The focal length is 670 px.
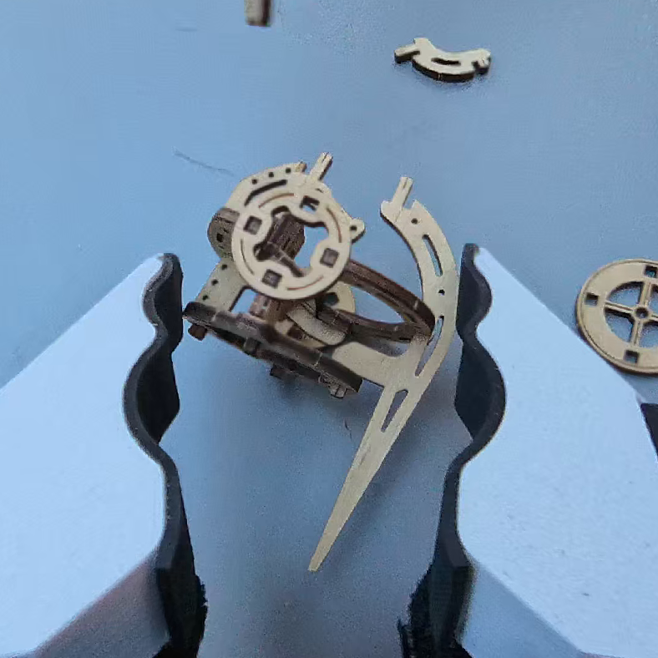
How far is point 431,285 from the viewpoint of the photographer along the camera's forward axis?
143 mm

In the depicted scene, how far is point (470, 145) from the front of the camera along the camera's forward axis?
189mm

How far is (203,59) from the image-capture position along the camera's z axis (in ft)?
0.693

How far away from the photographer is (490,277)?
11.9 cm

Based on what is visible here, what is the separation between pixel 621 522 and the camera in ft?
0.248

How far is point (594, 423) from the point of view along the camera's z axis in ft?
0.291
